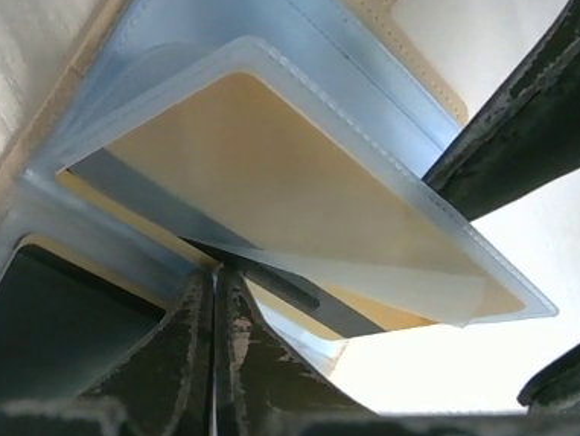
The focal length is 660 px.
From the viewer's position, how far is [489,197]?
0.405ft

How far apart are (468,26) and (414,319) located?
0.090 m

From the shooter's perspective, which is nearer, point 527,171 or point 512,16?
point 527,171

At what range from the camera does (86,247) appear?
131mm

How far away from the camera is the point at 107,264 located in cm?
13.5

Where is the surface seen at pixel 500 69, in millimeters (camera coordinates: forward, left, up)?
(202, -62, 44)

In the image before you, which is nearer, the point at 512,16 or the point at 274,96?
the point at 274,96

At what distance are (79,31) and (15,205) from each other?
0.121 feet

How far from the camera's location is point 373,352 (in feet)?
0.632

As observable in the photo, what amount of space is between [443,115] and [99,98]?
9.9 centimetres

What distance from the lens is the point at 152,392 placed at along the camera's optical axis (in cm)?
8.0

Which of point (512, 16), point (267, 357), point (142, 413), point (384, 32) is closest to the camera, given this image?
point (142, 413)

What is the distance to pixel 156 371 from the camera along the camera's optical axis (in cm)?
8.7

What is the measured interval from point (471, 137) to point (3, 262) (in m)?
0.088

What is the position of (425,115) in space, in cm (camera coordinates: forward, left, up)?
(18.0, -3.6, 2.8)

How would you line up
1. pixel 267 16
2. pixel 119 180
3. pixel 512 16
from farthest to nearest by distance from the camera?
pixel 512 16, pixel 267 16, pixel 119 180

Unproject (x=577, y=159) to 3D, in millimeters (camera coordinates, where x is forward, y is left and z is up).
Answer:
(128, -53, 11)

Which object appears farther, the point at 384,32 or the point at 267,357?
the point at 384,32

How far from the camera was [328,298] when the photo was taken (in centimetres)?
14.9

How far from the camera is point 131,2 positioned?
127mm

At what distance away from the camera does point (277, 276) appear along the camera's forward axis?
0.145m

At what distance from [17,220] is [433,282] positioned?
0.271 feet

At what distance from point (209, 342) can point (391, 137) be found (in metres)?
0.091
